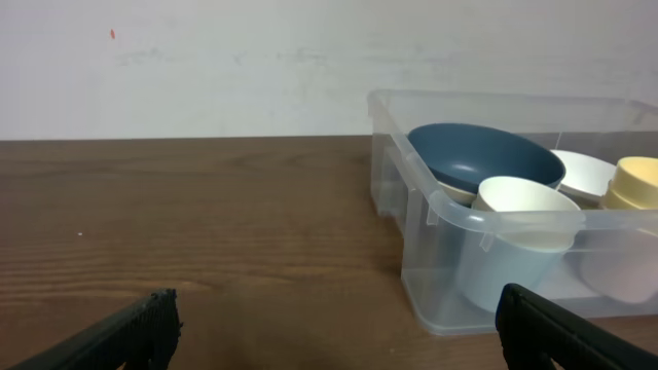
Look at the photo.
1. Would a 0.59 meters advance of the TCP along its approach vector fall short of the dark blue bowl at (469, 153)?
No.
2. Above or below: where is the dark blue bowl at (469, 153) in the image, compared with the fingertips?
Above.
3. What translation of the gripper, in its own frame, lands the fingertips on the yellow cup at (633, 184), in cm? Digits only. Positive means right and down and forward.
24.8, 4.6, 17.3
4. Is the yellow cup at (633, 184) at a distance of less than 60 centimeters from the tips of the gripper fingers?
Yes.
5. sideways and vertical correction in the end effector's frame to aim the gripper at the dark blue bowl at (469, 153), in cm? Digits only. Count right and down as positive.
18.2, 8.4
